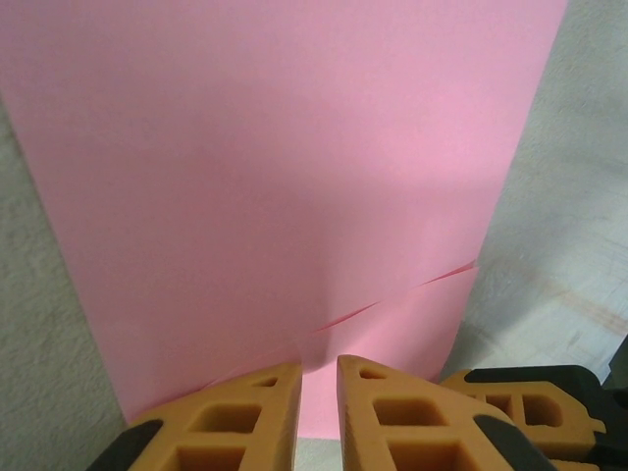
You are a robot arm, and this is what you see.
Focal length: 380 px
Q: Who's closer to the camera, the point at [58, 148] or the point at [474, 306]?
A: the point at [58, 148]
Q: I want to know how far the point at [339, 367] is from the camera.
A: 85 mm
Q: Determine the distance from the point at [430, 35] to the point at [440, 129].
A: 20 mm
Q: What distance separates the point at [269, 153] from the camera?
A: 62 mm
Q: how far between the point at [293, 234] and the point at [339, 367]
A: 33 mm
Q: I need to know: is the point at [440, 129] over 110 mm from the camera? Return a boolean.
A: false
